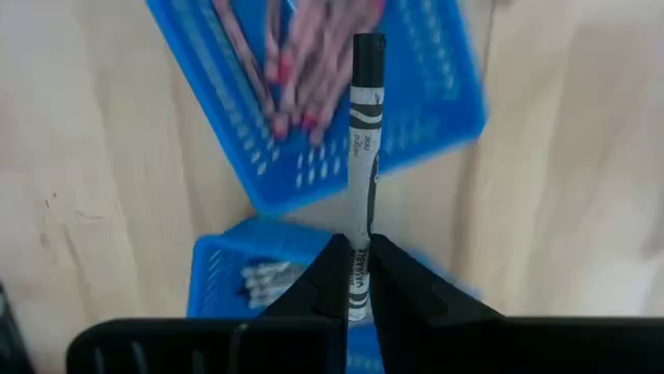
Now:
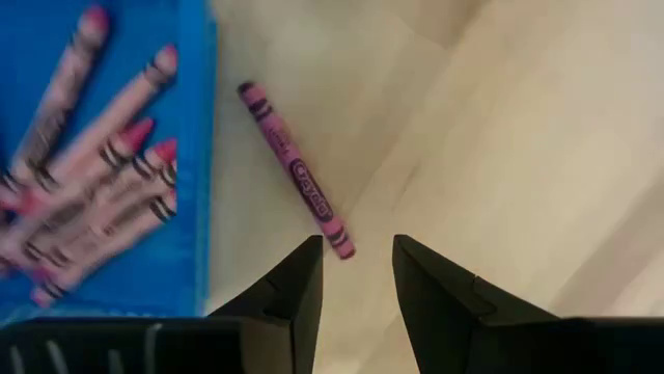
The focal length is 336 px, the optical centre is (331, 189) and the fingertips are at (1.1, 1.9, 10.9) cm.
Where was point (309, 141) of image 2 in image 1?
out of view
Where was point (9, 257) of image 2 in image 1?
[290, 110]
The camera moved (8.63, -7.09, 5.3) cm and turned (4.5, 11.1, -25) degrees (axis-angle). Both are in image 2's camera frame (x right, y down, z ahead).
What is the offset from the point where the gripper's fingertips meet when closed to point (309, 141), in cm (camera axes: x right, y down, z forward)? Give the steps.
In image 1: out of view, so can't triangulate
Depth by eye ~ 13.8 cm
Right of the camera = (x - centre x) * depth / focal length = (309 - 331) * 13.8 / 336 = -0.9 cm
Down from the camera = (y - centre y) * depth / focal length = (141 - 189) * 13.8 / 336 = -2.0 cm
From the fingertips = (right, down, depth) - fingertips = (-0.9, -2.0, 13.8) - (1.1, 1.9, 10.9) = (-2.0, -3.9, 2.9) cm
Would closing now pinch that exact spot? no
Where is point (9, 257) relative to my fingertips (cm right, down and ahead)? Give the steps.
In image 1: (290, 110)
Lens distortion: small
With the camera's turn undone = (290, 110) rotated by (-4.5, -11.1, 25) degrees = (258, 110)
Shift in x = 258 - 9 = 249 px
Pixels from centre = 258 - 331 = -73 px
Depth = (focal length * move right - pixels from centre * move ahead) / shift = (336 * 8.63 - (-73) * 5.3) / 249 = (2899.68 - (-386.9)) / 249 = 3286.58 / 249 = 13.2 cm
Right of the camera ~ -12.8 cm
Down from the camera ~ 2.7 cm
From the fingertips = (right, down, depth) - fingertips = (-12.8, 2.7, 13.2) - (1.1, 1.9, 10.9) = (-13.9, 0.8, 2.3) cm
Would closing now pinch that exact spot? no
